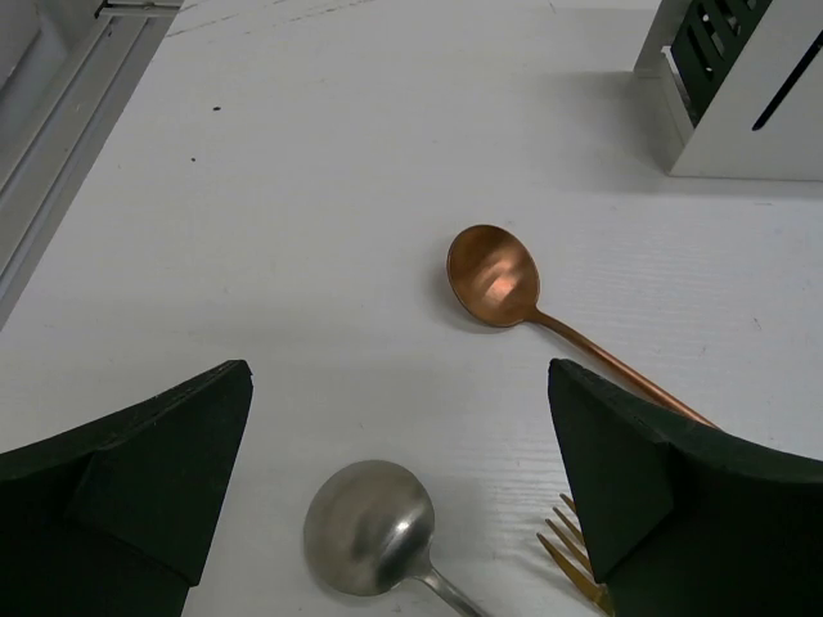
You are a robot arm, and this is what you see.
Viewed from the camera, which direction does the round-bowled copper spoon near 493,270 move if it trades places with the silver spoon near 369,519: left or right?
[1] right
[2] left
2
If I tell someone standing where the camera is to look left of the round-bowled copper spoon near 493,270 to find the silver spoon near 369,519, is that correct advice?
[1] no
[2] yes
2
If a gradient fades the image to black at its bottom edge, which of the silver spoon near 369,519 or the round-bowled copper spoon near 493,270 would be dimmed more?
[1] the round-bowled copper spoon
[2] the silver spoon
2
